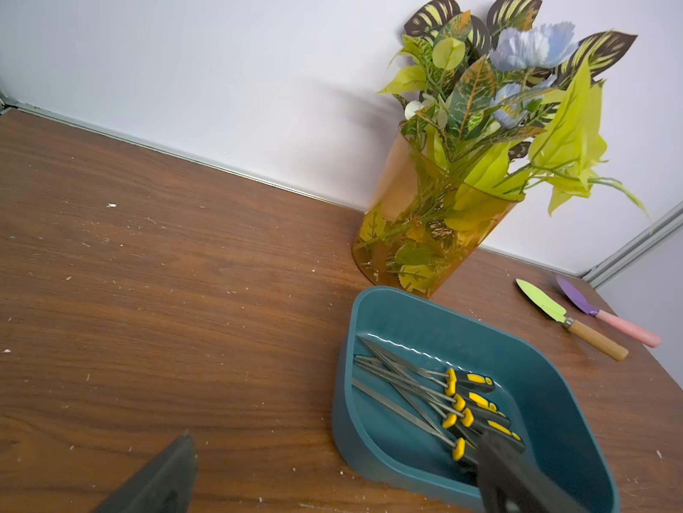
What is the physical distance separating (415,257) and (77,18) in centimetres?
49.9

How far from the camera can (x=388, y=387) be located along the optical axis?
29.1cm

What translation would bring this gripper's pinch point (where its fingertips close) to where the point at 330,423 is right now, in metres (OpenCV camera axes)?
(-0.007, 0.080, 0.152)

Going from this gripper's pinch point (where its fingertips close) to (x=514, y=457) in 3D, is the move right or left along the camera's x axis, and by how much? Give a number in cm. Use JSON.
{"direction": "right", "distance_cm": 5.2}

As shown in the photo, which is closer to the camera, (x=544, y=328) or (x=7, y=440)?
(x=7, y=440)

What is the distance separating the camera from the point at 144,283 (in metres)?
0.27

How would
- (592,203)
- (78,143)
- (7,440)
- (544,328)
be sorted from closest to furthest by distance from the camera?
(7,440) < (78,143) < (544,328) < (592,203)

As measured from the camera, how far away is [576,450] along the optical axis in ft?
0.86

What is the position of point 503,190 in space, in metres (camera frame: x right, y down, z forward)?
(0.166, -0.062, 0.307)

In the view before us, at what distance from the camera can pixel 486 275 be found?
21.32 inches

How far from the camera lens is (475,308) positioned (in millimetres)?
454

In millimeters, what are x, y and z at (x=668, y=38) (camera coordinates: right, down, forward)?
(461, -288, 447)

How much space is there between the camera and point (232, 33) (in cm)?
38.7

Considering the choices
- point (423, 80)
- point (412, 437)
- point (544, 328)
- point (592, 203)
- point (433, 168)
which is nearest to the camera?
point (412, 437)

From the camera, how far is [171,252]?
1.010 feet

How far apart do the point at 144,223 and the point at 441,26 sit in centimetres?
42.1

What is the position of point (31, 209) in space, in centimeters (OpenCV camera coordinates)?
(-31.2, -4.4, 28.3)

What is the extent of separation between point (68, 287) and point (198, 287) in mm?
103

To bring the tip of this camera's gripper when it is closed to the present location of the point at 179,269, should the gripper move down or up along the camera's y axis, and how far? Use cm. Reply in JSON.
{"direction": "up", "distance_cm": 4.4}

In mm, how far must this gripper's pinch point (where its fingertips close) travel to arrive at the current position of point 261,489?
151

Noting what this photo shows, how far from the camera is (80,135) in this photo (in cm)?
38.8

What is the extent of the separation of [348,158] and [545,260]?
0.53m

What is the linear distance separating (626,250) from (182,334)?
0.91 meters

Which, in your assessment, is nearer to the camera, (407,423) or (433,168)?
(407,423)

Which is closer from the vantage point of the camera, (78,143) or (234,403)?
(234,403)

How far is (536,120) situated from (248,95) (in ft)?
1.19

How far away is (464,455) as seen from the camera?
24.8 centimetres
